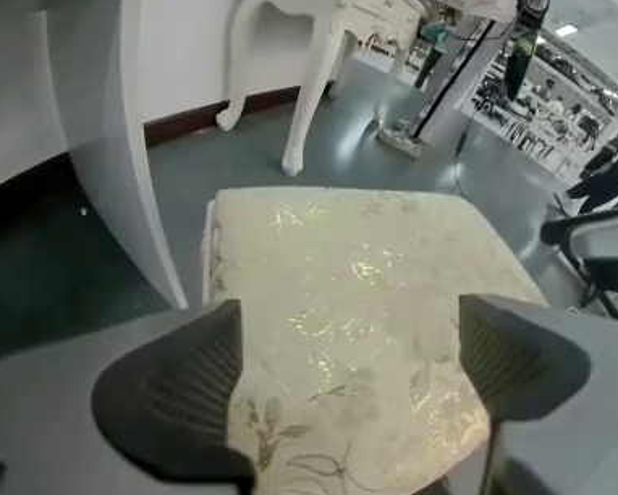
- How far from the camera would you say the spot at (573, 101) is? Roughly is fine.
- 1713 millimetres
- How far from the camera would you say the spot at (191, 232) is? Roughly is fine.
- 668 millimetres
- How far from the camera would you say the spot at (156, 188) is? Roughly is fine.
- 702 millimetres
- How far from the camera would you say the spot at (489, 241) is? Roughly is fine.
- 241 millimetres
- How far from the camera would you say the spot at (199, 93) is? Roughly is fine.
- 775 millimetres
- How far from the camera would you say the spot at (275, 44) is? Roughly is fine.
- 859 millimetres
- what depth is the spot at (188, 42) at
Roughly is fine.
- 588 millimetres
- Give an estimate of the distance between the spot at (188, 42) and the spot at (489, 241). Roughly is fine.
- 950 millimetres
